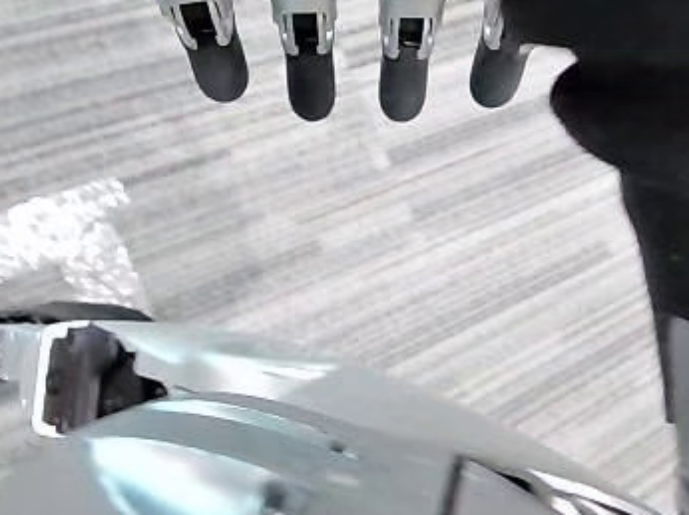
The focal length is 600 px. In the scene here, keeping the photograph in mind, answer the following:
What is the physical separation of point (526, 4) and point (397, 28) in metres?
0.127

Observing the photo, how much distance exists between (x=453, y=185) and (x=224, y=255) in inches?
10.07

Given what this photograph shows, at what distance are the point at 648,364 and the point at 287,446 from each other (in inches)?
27.71

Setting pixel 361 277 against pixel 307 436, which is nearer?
pixel 307 436

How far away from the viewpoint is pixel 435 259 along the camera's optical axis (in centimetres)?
63.5

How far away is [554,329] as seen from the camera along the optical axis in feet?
2.200

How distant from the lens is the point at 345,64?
2.072 ft

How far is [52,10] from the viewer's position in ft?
1.837

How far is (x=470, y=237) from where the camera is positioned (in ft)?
2.134

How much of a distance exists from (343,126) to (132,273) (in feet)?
0.826

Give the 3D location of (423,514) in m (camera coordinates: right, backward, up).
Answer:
(0.014, -0.104, -0.044)

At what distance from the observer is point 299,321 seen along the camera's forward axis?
0.588 meters

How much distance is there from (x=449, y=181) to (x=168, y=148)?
29.0 cm

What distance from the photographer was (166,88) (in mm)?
579

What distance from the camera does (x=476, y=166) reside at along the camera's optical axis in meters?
0.665

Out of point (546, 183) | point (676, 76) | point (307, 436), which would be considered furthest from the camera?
point (546, 183)

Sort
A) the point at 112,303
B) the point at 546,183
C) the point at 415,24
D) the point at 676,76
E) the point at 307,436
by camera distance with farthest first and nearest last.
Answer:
1. the point at 546,183
2. the point at 112,303
3. the point at 415,24
4. the point at 307,436
5. the point at 676,76

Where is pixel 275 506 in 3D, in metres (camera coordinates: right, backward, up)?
(-0.012, -0.104, -0.043)

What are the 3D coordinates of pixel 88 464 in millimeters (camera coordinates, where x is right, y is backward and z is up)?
(-50, -121, -40)

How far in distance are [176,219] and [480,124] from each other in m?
0.348

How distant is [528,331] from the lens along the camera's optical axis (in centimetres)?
65.9

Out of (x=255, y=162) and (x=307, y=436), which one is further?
(x=255, y=162)

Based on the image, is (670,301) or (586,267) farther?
(586,267)
